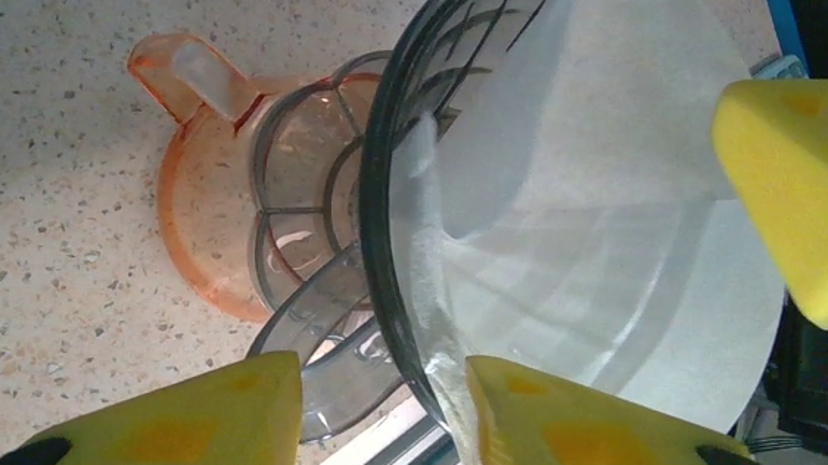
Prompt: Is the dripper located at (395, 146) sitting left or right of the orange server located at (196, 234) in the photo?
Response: right

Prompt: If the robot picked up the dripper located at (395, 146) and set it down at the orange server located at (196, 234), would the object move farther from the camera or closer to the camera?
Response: farther

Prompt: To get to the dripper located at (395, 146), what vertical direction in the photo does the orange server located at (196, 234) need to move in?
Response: up

